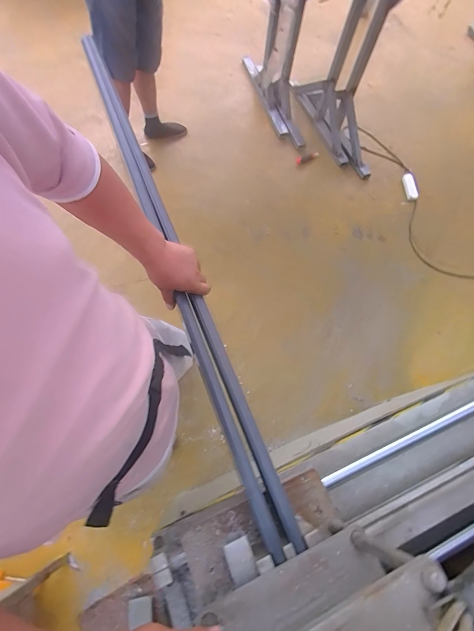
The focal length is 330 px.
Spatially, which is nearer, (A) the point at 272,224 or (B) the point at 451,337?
(B) the point at 451,337

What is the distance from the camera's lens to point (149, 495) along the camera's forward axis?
4.074 feet

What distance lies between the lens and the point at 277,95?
2.10 meters

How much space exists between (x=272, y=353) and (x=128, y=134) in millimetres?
1221

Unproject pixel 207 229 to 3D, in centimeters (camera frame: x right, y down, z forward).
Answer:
(-17.8, -51.9, 196.9)

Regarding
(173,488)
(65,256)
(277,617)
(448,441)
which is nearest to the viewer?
(65,256)

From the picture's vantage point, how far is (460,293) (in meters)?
1.68

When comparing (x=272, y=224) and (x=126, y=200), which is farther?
(x=272, y=224)

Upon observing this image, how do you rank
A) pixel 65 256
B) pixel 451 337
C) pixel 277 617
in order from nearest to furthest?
pixel 65 256, pixel 277 617, pixel 451 337

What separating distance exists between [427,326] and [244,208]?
1.21m

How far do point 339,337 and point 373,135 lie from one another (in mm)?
1415

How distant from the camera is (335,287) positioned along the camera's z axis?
1861 mm

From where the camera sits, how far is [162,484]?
4.186 feet

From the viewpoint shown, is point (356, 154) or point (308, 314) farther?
point (356, 154)

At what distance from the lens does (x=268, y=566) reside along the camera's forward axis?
466 mm

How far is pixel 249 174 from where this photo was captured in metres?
2.03

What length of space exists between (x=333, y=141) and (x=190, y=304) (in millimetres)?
1989

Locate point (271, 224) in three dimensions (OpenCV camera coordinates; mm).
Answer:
(212, -557, 1990)

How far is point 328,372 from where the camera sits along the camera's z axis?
5.302ft

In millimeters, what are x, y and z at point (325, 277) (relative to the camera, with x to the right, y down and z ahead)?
(515, -222, 1891)

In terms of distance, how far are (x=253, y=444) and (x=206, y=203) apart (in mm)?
1707

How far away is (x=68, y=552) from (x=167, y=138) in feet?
6.94

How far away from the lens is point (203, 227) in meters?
1.96
